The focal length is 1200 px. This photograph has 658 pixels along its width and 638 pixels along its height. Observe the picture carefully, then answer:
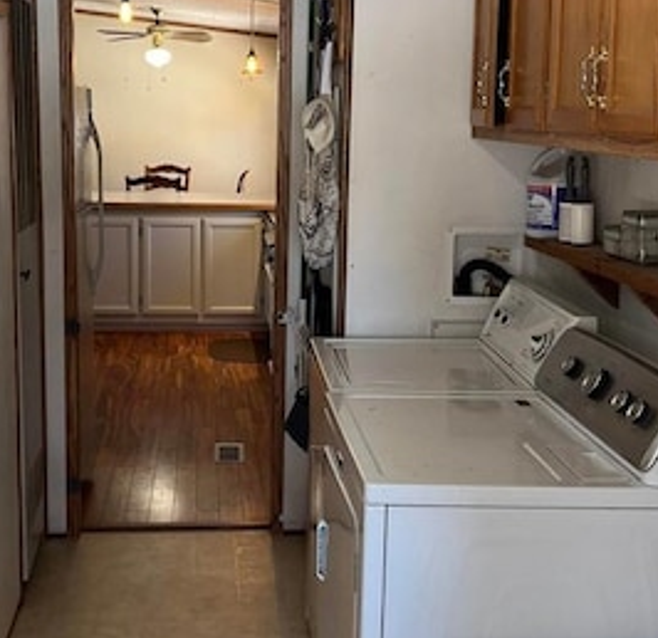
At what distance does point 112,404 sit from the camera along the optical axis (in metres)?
6.37

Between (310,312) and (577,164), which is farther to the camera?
(310,312)

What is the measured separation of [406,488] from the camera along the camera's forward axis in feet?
6.83

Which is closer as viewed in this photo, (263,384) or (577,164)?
(577,164)

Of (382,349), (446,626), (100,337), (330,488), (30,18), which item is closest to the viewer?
(446,626)

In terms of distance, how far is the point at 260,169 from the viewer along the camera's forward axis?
928 cm

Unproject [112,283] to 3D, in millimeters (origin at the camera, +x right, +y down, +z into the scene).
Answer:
(-1456, -247, 8451)

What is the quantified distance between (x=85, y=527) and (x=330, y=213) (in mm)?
1655

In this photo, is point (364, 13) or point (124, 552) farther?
point (124, 552)

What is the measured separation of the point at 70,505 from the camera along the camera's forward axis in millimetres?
4446

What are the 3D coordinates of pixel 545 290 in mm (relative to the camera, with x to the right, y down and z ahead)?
(639, -84, 3503)

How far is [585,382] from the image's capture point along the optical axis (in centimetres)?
256

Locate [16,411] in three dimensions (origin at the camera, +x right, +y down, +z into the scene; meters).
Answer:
(-0.93, 0.28, 3.78)

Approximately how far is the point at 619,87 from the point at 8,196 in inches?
79.3

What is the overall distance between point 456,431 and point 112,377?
481 centimetres

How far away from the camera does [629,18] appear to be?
2.13m

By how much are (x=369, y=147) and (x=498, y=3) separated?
60cm

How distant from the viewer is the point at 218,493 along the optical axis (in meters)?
4.93

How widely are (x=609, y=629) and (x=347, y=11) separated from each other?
2019mm

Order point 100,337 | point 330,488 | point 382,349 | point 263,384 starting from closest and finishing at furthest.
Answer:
point 330,488 → point 382,349 → point 263,384 → point 100,337

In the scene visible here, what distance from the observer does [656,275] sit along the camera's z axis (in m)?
2.40

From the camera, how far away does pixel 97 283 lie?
8351mm

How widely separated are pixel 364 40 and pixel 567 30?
104 cm
